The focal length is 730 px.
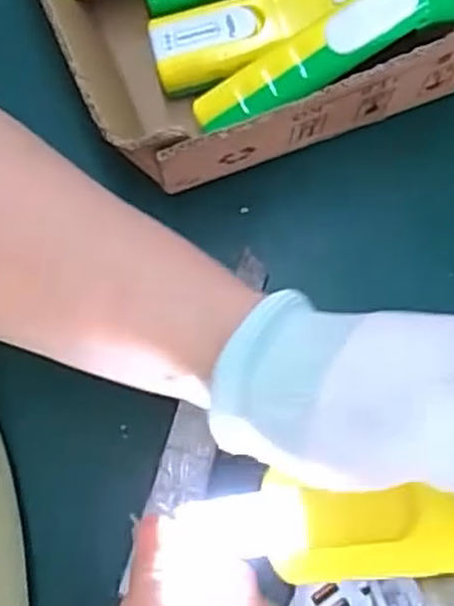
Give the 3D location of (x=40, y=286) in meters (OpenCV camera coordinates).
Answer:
(-0.064, -0.007, 0.261)

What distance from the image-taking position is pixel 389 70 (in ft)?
1.102

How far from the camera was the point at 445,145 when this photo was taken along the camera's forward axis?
409 millimetres

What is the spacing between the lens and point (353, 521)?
232 mm

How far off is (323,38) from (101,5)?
0.476ft

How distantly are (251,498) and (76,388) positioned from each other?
14.2 cm

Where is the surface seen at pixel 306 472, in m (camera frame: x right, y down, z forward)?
(0.024, 0.049, 0.219)

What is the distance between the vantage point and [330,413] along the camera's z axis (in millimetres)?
200

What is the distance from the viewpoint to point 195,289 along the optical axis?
0.837 ft

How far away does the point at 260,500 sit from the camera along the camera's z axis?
262 millimetres

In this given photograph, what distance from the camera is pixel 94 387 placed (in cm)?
37.4

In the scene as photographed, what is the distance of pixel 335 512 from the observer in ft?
0.779

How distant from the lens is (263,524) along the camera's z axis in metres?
0.262

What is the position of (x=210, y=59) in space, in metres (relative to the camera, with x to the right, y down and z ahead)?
(-0.008, -0.131, 0.382)
